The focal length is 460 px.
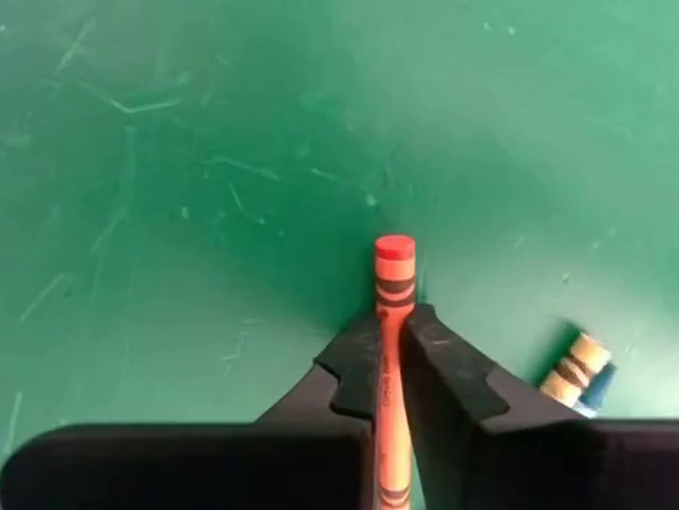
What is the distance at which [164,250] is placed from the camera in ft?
0.300

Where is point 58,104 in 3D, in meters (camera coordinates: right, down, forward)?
(-0.049, -0.026, 0.081)

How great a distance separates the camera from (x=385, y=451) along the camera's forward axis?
0.109 m

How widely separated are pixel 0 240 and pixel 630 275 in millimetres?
134

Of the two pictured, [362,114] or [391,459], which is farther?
[391,459]

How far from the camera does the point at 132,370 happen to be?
0.099 meters

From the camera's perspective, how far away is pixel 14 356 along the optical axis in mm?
95

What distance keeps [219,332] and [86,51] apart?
0.188 ft

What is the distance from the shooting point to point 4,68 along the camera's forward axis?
7.8 cm

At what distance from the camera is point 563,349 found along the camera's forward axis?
0.366 ft

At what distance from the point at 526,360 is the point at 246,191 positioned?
7.8cm

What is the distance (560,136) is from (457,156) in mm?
23

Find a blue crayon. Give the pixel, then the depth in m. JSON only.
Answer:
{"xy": [597, 387], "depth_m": 0.114}

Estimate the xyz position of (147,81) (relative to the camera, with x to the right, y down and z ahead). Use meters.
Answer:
(-0.033, -0.030, 0.081)

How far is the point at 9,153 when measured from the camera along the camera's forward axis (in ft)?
0.271

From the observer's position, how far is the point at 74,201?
0.086 m

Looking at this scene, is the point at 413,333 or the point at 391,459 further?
the point at 391,459

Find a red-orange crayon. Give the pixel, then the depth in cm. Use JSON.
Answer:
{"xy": [392, 306], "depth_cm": 9.6}

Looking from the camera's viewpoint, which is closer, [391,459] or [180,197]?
[180,197]
